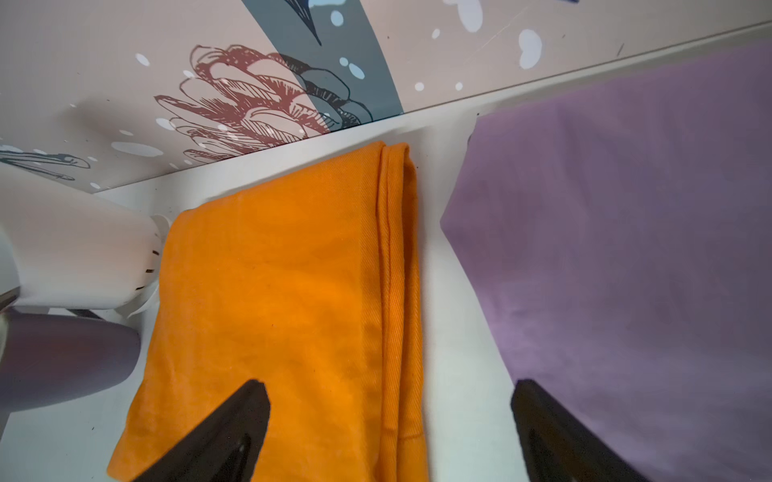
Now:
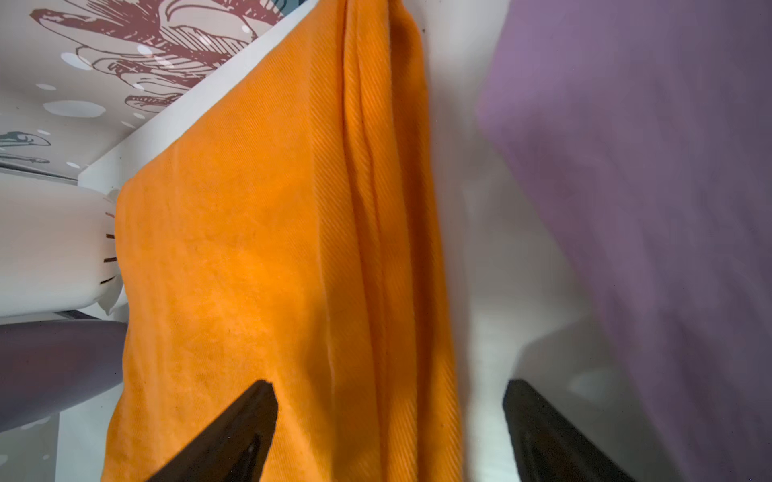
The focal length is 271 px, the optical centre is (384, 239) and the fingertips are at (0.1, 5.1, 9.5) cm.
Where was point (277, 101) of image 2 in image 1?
[334, 190]
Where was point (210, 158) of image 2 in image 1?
[274, 211]
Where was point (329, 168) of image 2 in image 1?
[369, 233]
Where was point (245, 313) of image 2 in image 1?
[291, 312]
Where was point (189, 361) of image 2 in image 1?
[233, 348]
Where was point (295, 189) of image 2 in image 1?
[343, 240]
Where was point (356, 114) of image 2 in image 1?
[384, 208]
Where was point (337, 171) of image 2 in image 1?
[373, 235]
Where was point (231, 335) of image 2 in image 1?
[273, 328]
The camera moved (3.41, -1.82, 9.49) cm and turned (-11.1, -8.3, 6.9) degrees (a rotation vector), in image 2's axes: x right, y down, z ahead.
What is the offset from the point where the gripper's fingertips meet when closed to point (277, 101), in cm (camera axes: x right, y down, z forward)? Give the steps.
Match in image 1: (334, 190)
Lens distortion: small
Without the rotation = (334, 190) rotated by (11.1, 8.3, -6.9) degrees = (363, 139)
Disparity in x = 363 - 277 = 86 px
Pixels from centre = 363 - 384 = -21 px
Depth = (focal length · move right - pixels from centre · move ahead) / disparity = (271 · 3.41 - (-21) · 9.49) / 86 = (924.11 - (-199.29)) / 86 = 1123.4 / 86 = 13.1 cm
Right of the camera ≈ -5.2 cm
Down from the camera ≈ -6.2 cm
Offset = (right, down, depth) - fingertips = (-5.2, -6.2, 13.1) - (0.1, 5.1, 9.5) = (-5.3, -11.3, 3.6) cm
Between the fingers? no
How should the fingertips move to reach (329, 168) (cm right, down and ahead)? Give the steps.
Match in image 1: (369, 233)
Lens distortion: small
Without the rotation = (369, 233) rotated by (11.1, 8.3, -6.9) degrees = (405, 179)
Disparity in x = 405 - 329 = 76 px
Pixels from centre = 405 - 384 = 21 px
Depth = (focal length · move right - pixels from centre · move ahead) / disparity = (271 · 3.41 - 21 · 9.49) / 76 = (924.11 - 199.29) / 76 = 724.82 / 76 = 9.5 cm
Right of the camera ≈ -2.0 cm
Down from the camera ≈ -2.3 cm
Offset = (right, down, depth) - fingertips = (-2.0, -2.3, 9.5) - (0.1, 5.1, 9.5) = (-2.1, -7.4, 0.0) cm
Between the fingers? no
